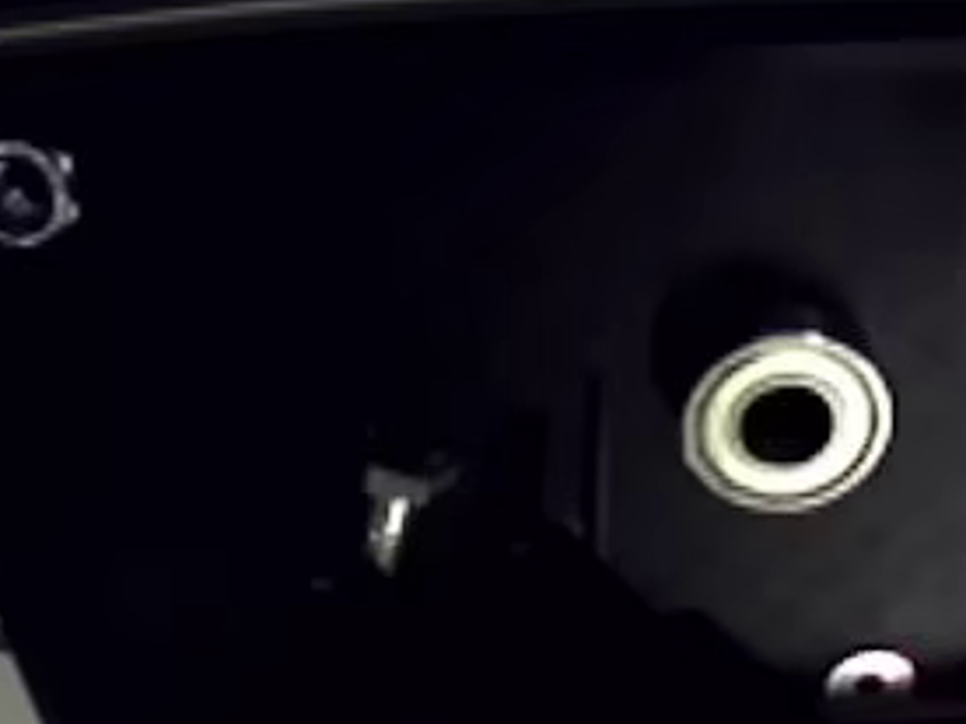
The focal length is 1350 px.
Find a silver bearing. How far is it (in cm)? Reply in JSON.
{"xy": [785, 407], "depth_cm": 22.4}
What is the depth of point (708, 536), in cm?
23.5
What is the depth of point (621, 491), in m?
0.230
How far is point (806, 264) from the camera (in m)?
0.211
